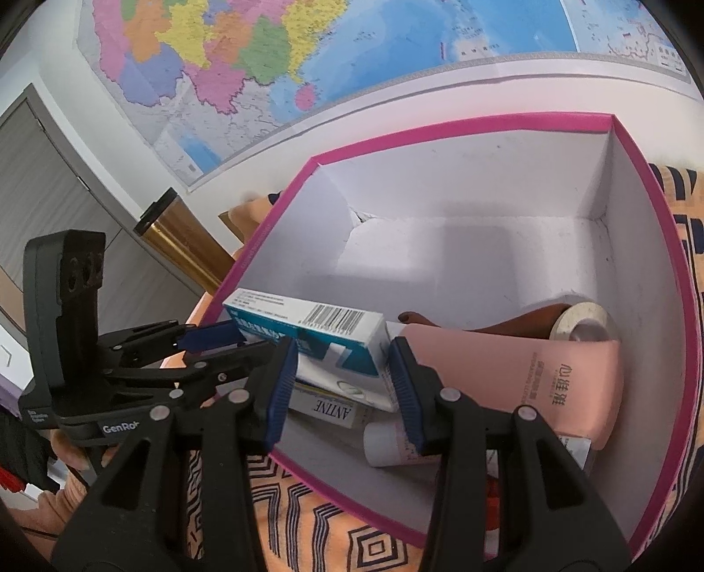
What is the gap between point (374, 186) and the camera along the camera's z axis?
26.9 centimetres

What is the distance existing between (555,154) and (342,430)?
0.27 meters

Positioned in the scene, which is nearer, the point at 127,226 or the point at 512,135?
the point at 512,135

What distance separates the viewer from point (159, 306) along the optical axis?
46.52 inches

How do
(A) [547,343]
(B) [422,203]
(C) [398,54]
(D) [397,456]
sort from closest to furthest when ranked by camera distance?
(A) [547,343]
(D) [397,456]
(C) [398,54]
(B) [422,203]

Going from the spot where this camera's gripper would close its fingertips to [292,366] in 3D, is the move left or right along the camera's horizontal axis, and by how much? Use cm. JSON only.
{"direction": "left", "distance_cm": 2.1}

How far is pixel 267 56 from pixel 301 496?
0.42 m

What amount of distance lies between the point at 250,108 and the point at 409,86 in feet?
0.70

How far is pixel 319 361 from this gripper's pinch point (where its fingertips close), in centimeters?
1.6

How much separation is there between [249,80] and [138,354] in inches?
12.28

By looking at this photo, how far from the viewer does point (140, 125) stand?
43.0 centimetres

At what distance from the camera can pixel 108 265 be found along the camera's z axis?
95.5cm

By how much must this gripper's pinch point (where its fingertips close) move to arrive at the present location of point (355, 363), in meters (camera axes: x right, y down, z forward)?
(0.005, 0.002, -0.012)

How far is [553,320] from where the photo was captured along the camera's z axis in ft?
0.44

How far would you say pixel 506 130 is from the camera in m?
0.15

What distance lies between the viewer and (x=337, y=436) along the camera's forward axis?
0.19 meters

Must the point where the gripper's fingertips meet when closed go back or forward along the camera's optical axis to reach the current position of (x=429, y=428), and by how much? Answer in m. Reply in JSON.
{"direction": "back", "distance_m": 0.064}

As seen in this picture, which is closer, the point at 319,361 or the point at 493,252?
the point at 319,361

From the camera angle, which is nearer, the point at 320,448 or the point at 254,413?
the point at 254,413

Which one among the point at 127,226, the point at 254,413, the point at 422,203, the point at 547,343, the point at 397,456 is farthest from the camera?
the point at 127,226

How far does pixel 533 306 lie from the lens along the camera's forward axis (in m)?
0.16

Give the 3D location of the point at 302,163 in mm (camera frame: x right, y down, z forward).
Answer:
(-54, -155, 348)

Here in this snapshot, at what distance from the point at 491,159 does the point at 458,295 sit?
11.4 centimetres

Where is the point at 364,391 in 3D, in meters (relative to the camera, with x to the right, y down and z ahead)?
(0.012, 0.059, 0.132)

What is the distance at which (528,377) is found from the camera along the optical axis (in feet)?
0.35

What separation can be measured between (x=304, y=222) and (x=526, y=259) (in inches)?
8.29

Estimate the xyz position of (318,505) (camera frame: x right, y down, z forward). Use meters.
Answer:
(-0.017, 0.176, 0.152)
